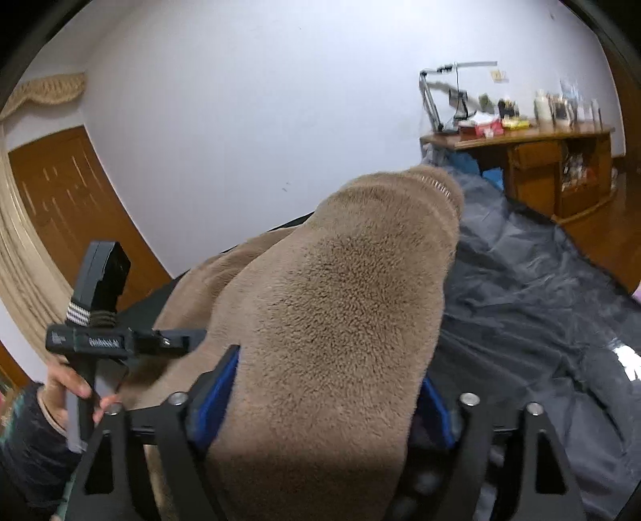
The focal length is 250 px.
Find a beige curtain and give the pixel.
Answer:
(24, 261)

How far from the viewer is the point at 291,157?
1343mm

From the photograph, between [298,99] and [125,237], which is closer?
[298,99]

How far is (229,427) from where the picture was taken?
0.239 ft

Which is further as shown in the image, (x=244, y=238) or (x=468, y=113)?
(x=244, y=238)

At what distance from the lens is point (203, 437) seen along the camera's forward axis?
0.060 metres

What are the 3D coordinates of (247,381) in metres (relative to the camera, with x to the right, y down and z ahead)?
(-0.029, 0.038, 0.083)

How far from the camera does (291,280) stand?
9.8 cm

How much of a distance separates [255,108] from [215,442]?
1563mm

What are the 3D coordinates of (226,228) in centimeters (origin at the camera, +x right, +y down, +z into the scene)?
(-69.0, -36.3, 158.3)

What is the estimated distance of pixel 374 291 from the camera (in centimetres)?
9.4

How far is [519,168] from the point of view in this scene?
84.9 centimetres

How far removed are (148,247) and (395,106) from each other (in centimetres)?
206.4

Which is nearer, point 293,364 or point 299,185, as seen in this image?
point 293,364

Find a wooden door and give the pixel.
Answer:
(60, 192)

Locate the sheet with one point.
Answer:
(541, 321)

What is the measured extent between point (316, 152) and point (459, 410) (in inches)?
59.46

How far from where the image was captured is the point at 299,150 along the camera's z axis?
1322 mm

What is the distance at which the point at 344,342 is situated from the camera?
0.277 ft

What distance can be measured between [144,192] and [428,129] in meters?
2.003
